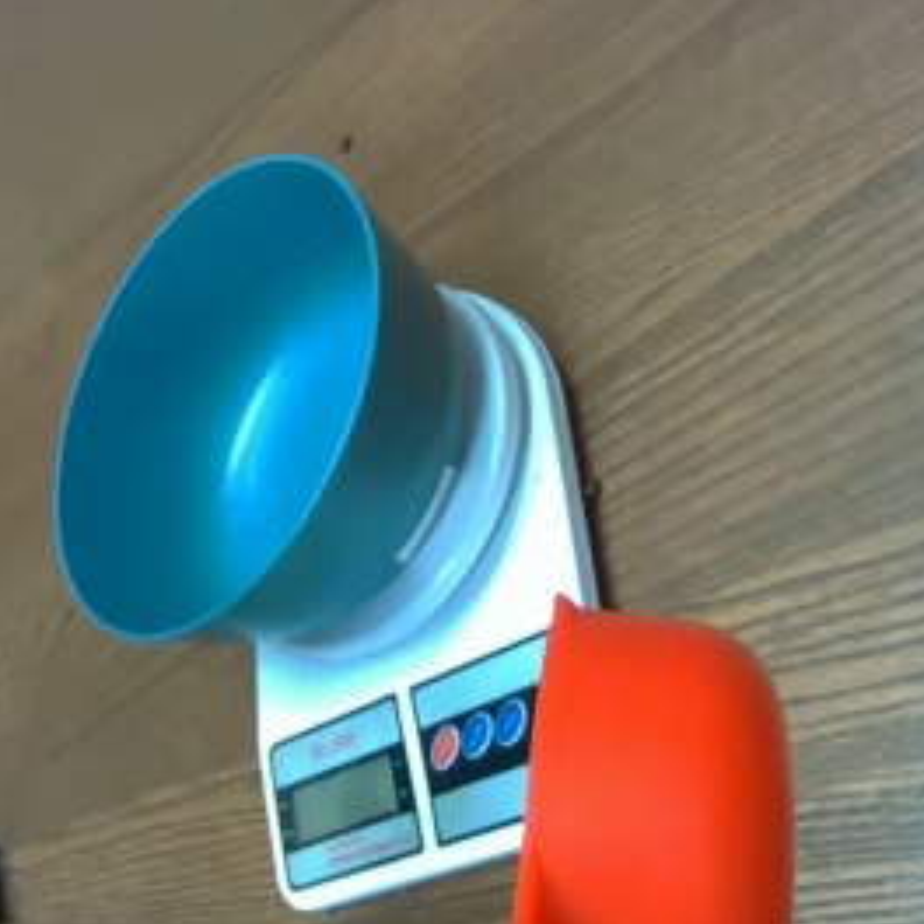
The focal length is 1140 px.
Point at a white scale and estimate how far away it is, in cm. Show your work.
Pixel: (393, 691)
Endpoints: (338, 905), (521, 324)
Size in pixels = sqrt((521 - 338)**2 + (905 - 324)**2) = 609 px
Physical size ~ 21.4 cm
Distance from the camera = focal length * physical size / size in pixels = 1140 * 21.4 / 609 = 40.1 cm
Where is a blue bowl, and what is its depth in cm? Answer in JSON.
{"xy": [260, 421], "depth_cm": 44.4}
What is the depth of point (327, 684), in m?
0.417
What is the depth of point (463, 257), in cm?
46.6
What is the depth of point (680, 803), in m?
0.117
